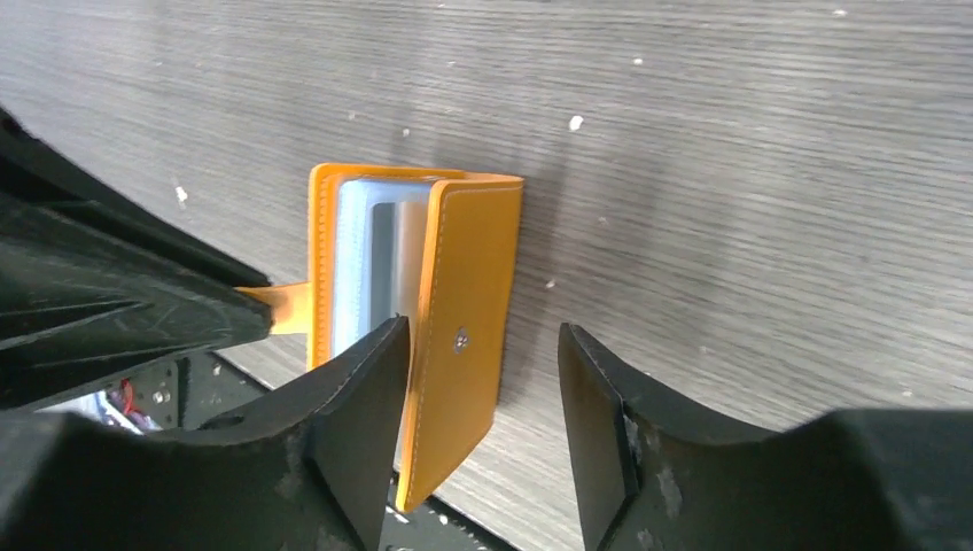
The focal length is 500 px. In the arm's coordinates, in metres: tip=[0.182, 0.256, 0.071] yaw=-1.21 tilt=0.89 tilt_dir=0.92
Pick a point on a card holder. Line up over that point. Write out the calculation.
Card holder: at (410, 226)
Spot straight below the gripper: (560, 300)
Offset right in the picture ≈ -0.026 m
Offset up in the picture ≈ 0.031 m
Picture right, in the arm's axes = (cos(yaw), sin(yaw)) = (cos(-1.21), sin(-1.21)) = (0.353, -0.936)
Picture up, in the arm's axes = (-sin(yaw), cos(yaw)) = (0.936, 0.353)
Move = offset right * picture right + offset up * picture up = -0.026 * (0.353, -0.936) + 0.031 * (0.936, 0.353) = (0.020, 0.035) m
Goal = tip + move = (0.182, 0.256) + (0.020, 0.035) = (0.202, 0.291) m
Distance to move = sqrt(0.020^2 + 0.035^2) = 0.040 m
Lined up before the move (within 0.02 m)? 0.040 >= 0.02, so no
